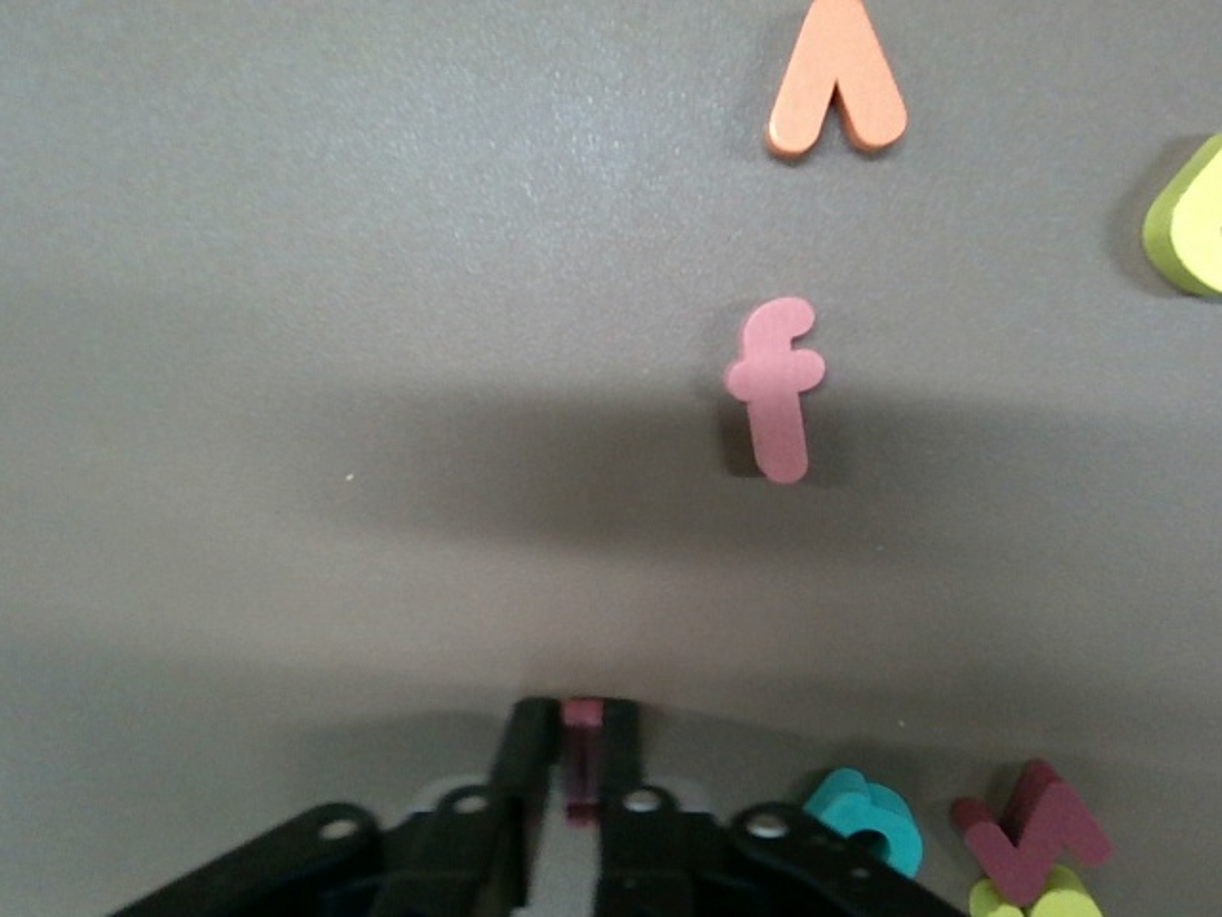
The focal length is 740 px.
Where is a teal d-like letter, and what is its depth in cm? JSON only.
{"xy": [858, 814], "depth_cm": 14.9}
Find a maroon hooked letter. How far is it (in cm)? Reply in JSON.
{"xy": [1032, 822], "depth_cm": 14.9}
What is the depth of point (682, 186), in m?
0.133
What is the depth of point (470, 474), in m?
0.146
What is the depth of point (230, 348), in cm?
14.3
